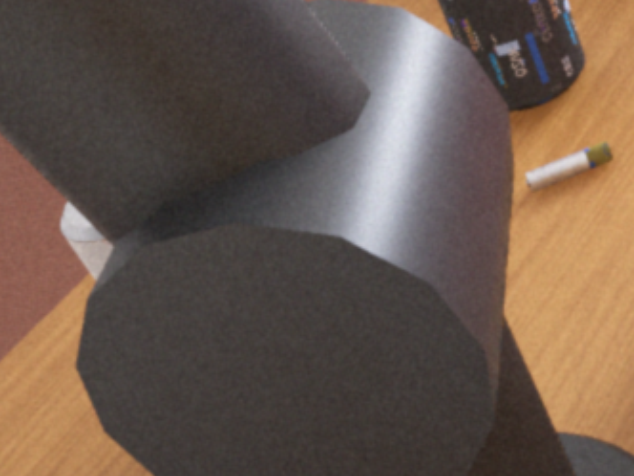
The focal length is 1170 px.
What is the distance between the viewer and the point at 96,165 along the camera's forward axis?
0.817 feet

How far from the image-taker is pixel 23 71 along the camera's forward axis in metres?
0.237

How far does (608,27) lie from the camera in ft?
2.269

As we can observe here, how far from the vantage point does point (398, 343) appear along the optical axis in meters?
0.244

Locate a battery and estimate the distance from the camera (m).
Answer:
(570, 167), 0.575 m

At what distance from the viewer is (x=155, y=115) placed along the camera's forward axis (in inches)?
9.47

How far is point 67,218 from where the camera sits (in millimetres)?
488

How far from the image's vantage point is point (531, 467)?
309mm

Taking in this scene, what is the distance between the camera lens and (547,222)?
0.559 meters
